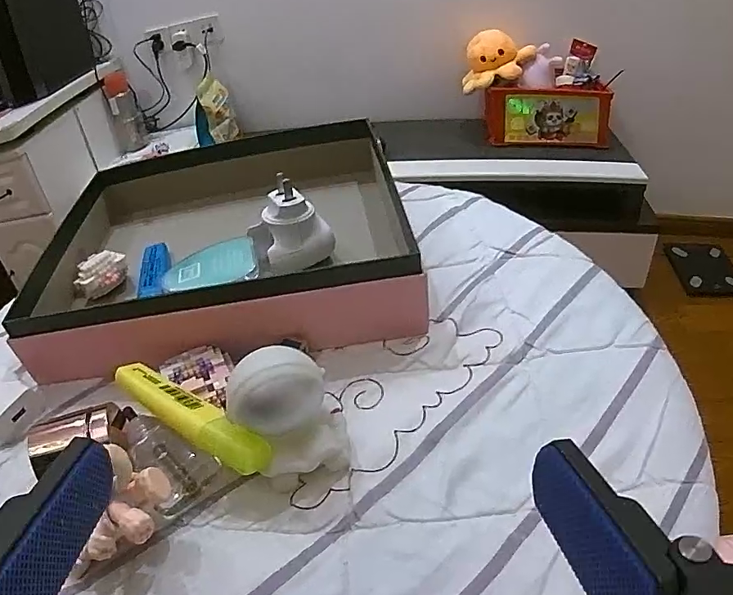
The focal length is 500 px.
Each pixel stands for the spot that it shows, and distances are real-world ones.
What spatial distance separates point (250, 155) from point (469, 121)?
42.29 inches

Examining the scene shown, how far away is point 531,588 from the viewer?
186 mm

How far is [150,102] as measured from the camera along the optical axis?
142.6 cm

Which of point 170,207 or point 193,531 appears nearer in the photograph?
point 193,531

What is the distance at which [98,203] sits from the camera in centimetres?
44.7

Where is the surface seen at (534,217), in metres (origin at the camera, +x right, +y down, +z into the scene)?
(0.415, -0.195, 1.187)

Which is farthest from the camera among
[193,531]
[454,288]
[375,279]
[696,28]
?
[696,28]

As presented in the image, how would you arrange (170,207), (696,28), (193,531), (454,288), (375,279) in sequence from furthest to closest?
(696,28)
(170,207)
(454,288)
(375,279)
(193,531)

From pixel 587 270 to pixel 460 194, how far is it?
146 mm

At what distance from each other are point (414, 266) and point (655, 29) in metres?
1.423

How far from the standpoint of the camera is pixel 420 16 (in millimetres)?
1236

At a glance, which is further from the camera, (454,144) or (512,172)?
(454,144)

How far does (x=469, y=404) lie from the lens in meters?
0.270

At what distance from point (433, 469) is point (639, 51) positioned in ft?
4.842

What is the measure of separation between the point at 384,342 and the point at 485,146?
1.061 m

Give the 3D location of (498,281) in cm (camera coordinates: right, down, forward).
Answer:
(9.2, -1.1, 34.5)

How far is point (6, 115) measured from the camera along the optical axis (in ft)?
3.476

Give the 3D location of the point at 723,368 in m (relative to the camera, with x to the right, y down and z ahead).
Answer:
(0.969, 0.185, 1.104)

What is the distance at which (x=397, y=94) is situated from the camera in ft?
4.557

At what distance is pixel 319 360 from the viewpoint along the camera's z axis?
1.016 feet

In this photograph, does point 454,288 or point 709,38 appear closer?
point 454,288

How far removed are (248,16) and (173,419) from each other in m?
1.363

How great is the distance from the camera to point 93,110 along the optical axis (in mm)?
1250
